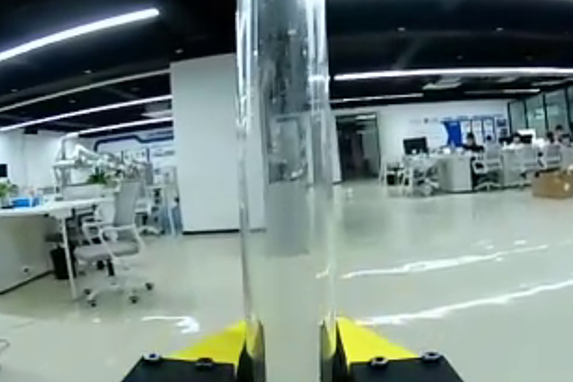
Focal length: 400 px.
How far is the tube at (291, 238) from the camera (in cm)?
10.2
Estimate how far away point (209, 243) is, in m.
4.50
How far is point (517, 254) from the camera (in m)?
2.96
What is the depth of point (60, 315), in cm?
229.2
